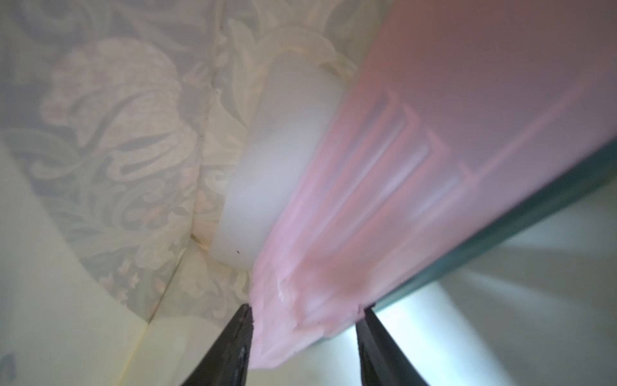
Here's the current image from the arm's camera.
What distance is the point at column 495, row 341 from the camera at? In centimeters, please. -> about 8.8 centimeters
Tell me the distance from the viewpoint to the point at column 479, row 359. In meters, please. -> about 0.091 meters
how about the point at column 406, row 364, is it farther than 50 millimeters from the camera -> yes
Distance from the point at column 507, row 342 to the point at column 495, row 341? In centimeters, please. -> about 0.4 centimeters
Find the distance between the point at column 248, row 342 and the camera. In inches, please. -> about 3.5 inches
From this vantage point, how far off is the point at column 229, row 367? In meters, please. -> about 0.067 meters
